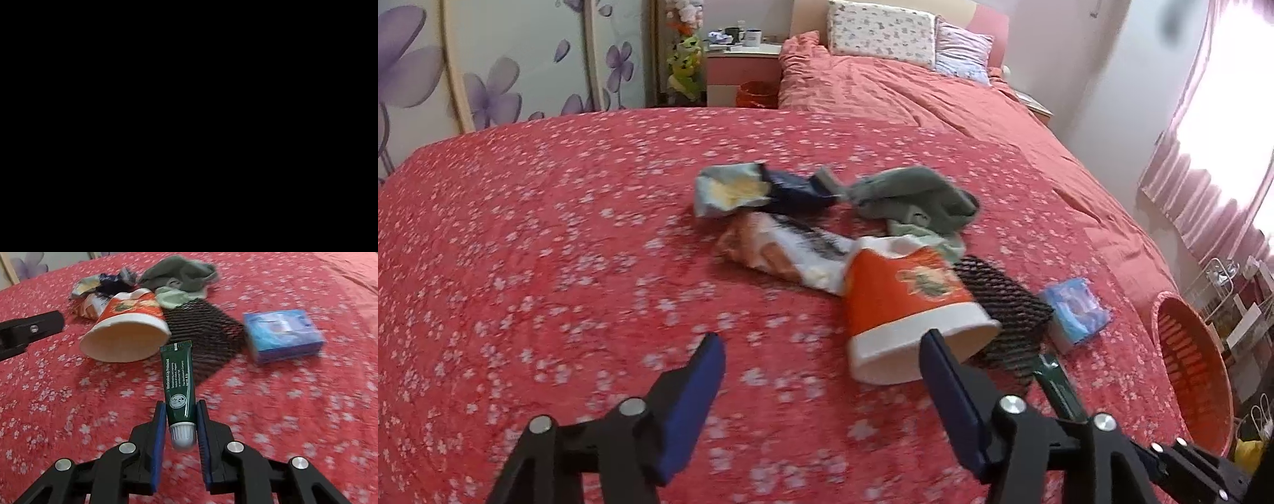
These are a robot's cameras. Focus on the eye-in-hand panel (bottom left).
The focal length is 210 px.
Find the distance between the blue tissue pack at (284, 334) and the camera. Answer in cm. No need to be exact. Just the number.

17

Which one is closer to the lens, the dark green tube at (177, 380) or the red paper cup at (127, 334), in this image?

dark green tube

